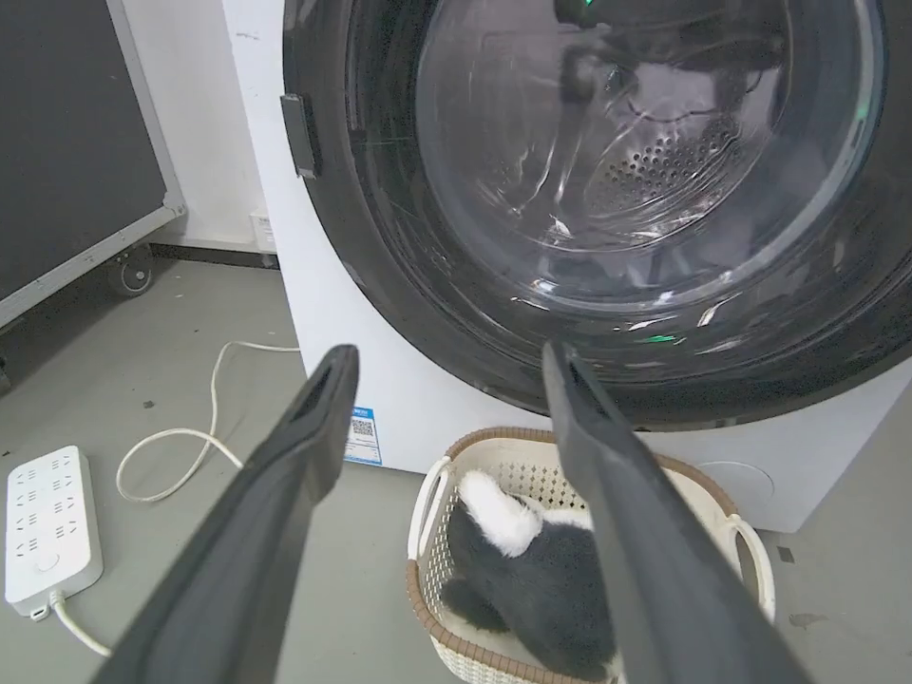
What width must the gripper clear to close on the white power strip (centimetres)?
The white power strip: about 11.2 cm.
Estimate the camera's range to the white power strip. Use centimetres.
53.8 cm, roughly.
